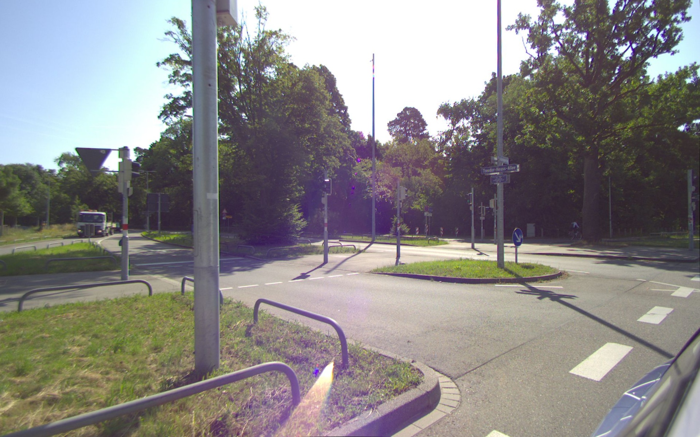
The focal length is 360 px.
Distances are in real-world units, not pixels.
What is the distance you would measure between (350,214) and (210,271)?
48833 millimetres

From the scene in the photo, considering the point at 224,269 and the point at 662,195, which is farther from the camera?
the point at 662,195

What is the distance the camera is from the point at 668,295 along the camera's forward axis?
715 cm

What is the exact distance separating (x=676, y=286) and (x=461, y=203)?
36.7 m

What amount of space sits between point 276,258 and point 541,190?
3216 cm

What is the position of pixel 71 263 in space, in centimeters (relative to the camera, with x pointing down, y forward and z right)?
(160, 1239, -937)

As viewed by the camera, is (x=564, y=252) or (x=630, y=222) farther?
(x=630, y=222)

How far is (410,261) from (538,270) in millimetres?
4757

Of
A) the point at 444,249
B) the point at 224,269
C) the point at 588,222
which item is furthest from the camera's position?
the point at 588,222

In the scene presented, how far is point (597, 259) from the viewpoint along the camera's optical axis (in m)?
14.4

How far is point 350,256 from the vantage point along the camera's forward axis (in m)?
15.9

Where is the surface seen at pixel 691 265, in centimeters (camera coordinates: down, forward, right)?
(165, 1207, 1154)

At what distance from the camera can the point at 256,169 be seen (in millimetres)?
22543

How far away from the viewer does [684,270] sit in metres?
10.9

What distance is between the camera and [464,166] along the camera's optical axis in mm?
42769

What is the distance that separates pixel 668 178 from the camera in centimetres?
5492

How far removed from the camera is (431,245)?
2315cm

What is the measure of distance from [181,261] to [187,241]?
12.5m

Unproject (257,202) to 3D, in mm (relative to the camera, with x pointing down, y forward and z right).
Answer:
(-708, 22686, -5485)

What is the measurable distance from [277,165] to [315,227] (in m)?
20.0

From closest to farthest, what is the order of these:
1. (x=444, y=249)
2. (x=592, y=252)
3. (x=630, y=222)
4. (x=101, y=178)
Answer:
(x=592, y=252)
(x=444, y=249)
(x=630, y=222)
(x=101, y=178)

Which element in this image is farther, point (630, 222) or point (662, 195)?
point (662, 195)

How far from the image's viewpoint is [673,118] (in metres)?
20.1
